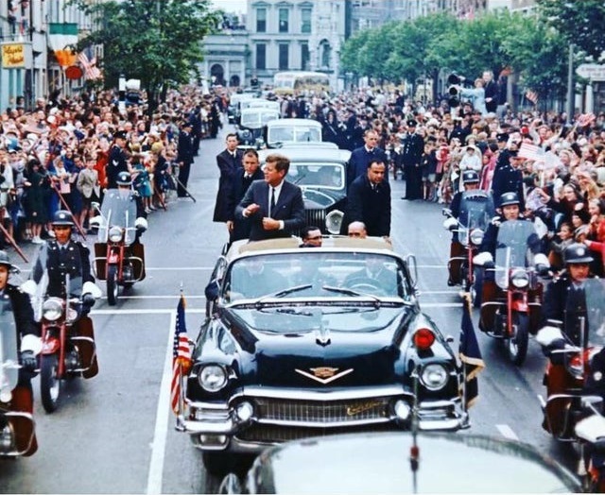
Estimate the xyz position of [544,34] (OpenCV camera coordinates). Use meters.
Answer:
(9.11, -8.01, 57.22)

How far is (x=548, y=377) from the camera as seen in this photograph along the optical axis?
12.1 meters

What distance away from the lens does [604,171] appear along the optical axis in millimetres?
25609

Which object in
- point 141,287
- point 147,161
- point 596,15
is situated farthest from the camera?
point 596,15

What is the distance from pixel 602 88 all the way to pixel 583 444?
5240cm

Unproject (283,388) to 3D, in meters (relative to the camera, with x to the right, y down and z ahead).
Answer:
(-0.14, 1.00, 10.81)

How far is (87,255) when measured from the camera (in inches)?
588

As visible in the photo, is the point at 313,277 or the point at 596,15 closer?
the point at 313,277

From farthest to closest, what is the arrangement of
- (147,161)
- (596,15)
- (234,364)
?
(596,15)
(147,161)
(234,364)

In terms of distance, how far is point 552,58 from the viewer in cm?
5653

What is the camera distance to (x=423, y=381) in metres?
11.0

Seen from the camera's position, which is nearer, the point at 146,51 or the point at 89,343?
the point at 89,343

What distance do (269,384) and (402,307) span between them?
1795mm

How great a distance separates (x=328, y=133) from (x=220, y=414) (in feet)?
133

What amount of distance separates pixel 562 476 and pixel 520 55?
172 ft

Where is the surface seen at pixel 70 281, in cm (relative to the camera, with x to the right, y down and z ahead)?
(-224, 32, 1471)

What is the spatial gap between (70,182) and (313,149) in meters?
5.23

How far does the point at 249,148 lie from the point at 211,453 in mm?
9701

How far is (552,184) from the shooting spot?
25.3 meters

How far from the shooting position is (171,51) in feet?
178

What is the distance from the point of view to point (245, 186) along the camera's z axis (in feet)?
65.2

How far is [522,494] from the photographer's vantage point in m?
6.48

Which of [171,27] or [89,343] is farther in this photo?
[171,27]
